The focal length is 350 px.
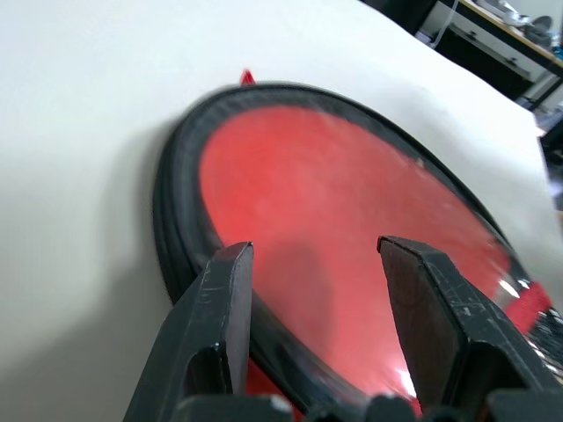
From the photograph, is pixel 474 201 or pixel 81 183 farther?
pixel 474 201

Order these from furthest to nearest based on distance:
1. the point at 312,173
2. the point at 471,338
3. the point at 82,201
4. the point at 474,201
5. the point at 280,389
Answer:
1. the point at 474,201
2. the point at 312,173
3. the point at 82,201
4. the point at 280,389
5. the point at 471,338

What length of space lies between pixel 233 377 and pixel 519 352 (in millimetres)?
51

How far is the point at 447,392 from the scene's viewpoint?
66mm

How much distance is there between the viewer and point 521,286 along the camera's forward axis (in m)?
0.221

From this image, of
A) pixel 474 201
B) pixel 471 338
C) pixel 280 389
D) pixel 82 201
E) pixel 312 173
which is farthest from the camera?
pixel 474 201

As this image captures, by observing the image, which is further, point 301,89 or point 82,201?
point 301,89

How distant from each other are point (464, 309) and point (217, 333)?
1.83 inches

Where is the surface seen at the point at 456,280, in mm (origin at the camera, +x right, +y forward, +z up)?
(37, 73, -14)

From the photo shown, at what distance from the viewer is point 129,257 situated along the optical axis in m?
0.122

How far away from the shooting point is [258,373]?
9.8 centimetres

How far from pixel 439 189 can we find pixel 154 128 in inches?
7.90

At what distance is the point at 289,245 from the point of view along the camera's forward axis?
0.490 ft

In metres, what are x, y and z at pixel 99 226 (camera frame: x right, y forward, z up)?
(-0.067, 0.127, -0.005)

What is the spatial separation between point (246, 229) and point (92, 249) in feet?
0.185

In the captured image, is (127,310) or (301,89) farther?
(301,89)

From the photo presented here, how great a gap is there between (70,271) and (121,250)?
0.056 feet

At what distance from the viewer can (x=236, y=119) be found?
18.6 cm

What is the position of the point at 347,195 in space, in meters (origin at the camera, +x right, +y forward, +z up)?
(0.036, 0.197, 0.010)

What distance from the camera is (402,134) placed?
0.895 ft

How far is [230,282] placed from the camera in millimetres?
74

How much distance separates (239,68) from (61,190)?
15.4 centimetres

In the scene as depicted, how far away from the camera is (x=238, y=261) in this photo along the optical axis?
8.6 cm
